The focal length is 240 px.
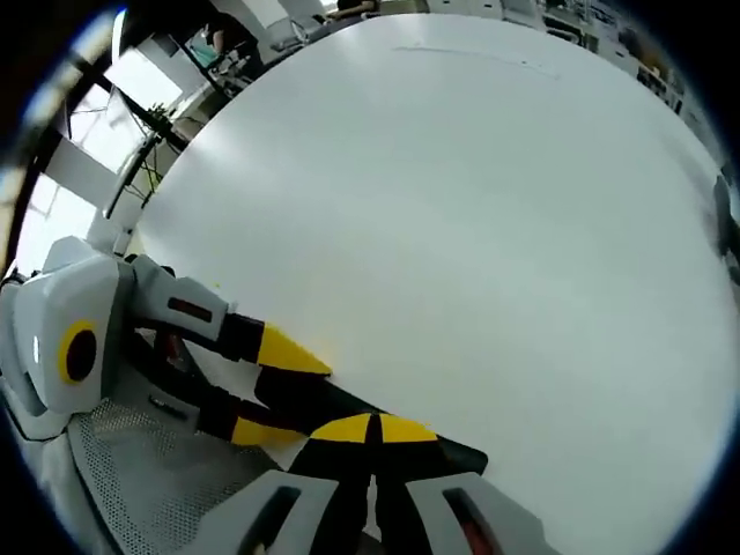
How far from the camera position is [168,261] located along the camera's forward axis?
0.261 metres

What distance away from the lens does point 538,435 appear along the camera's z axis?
10.4cm

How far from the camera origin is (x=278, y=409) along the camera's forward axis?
0.463ft

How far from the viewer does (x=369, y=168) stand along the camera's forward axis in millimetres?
189

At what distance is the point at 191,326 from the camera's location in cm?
10.3

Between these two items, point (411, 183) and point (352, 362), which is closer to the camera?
point (352, 362)

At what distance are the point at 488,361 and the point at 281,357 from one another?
0.118 meters

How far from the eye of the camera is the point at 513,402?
0.379ft

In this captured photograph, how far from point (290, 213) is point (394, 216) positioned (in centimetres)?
9.5

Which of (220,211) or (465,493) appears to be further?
(220,211)

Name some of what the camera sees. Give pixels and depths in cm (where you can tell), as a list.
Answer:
- black remote [310, 396]: 13.8 cm
- table [463, 208]: 15.6 cm
- chair [150, 461]

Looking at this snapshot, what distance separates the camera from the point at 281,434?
0.132 m

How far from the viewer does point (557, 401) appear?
0.106 meters

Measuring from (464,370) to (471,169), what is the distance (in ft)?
0.487

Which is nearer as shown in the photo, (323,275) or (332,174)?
(323,275)

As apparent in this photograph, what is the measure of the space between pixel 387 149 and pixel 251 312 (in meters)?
0.184

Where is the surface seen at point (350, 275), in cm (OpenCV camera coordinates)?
(-1.4, -1.4, 16.6)

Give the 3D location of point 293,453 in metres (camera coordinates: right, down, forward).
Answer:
(-0.056, 0.113, 0.143)
